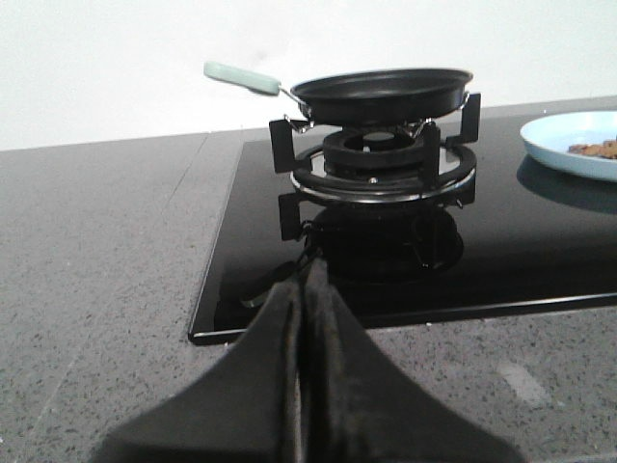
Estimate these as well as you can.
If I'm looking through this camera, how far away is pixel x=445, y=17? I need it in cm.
68.1cm
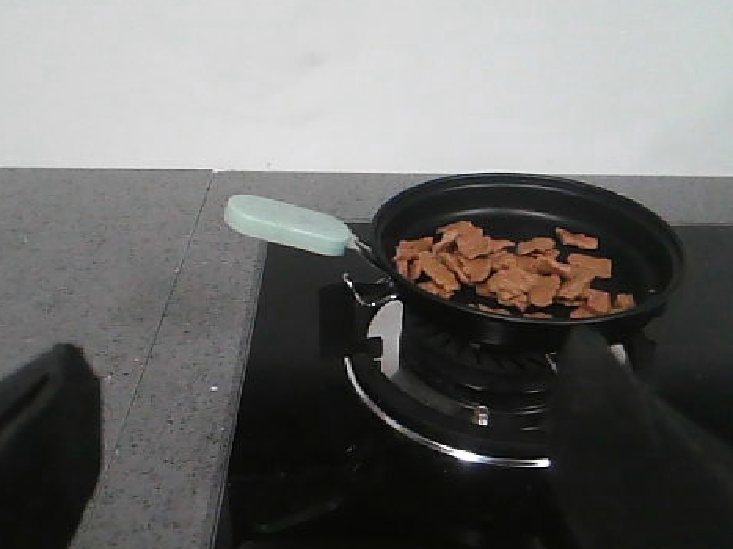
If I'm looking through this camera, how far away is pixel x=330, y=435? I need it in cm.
41.3cm
